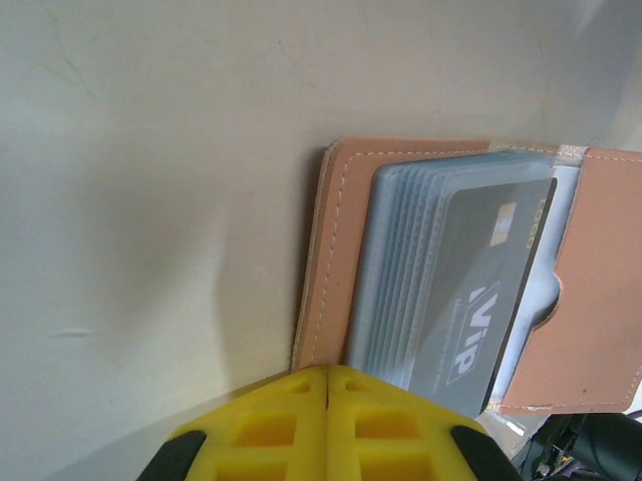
The point at column 104, row 445 appears at a camera distance of 63 mm.
The camera is separated from the pinkish-tan wallet located at column 331, row 251 by 77 mm.
Checking the point at column 299, row 133 against the dark grey credit card located at column 482, row 291, the farther from the camera turns out to be the dark grey credit card located at column 482, row 291.
The distance between the lens and the point at column 450, row 140 is 88 mm.
The distance between the camera and the point at column 459, row 326 comes out to 100 mm.
